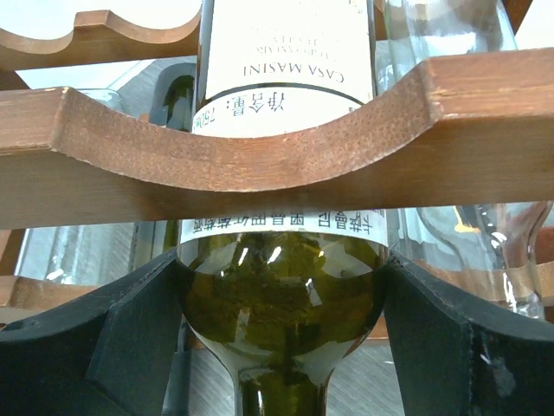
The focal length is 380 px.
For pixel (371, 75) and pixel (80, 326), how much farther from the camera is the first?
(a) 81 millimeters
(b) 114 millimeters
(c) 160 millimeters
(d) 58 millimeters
(d) 58 millimeters
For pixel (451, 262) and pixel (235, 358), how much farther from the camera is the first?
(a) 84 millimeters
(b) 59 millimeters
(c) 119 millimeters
(b) 59 millimeters
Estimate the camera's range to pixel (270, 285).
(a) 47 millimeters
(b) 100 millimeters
(b) 100 millimeters
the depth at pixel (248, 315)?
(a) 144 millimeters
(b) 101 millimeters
(b) 101 millimeters
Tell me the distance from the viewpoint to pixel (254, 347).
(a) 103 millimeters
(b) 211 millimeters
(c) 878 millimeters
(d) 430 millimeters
(a) 103 millimeters
